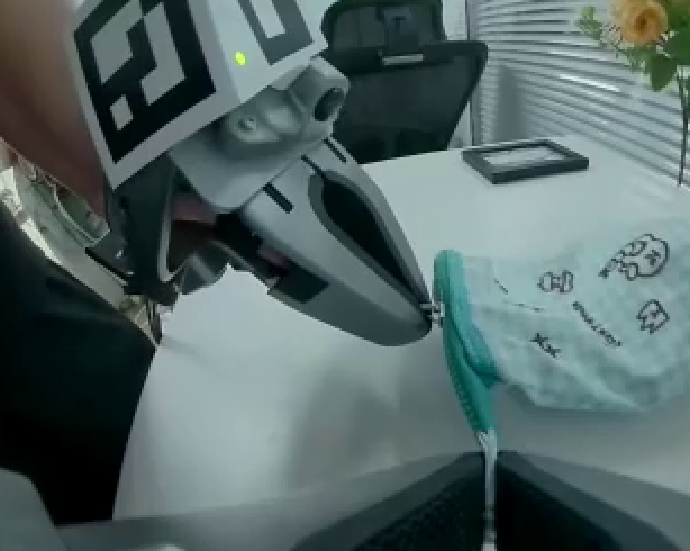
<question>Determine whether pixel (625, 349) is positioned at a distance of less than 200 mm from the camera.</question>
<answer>yes</answer>
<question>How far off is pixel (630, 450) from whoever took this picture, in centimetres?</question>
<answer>11.7 cm</answer>
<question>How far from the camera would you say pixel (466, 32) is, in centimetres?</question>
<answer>88.2 cm</answer>
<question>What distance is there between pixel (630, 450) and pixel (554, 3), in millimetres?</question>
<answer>783 mm</answer>
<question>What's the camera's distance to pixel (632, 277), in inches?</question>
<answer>5.3 in</answer>
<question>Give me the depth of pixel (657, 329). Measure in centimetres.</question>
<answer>11.3 cm</answer>
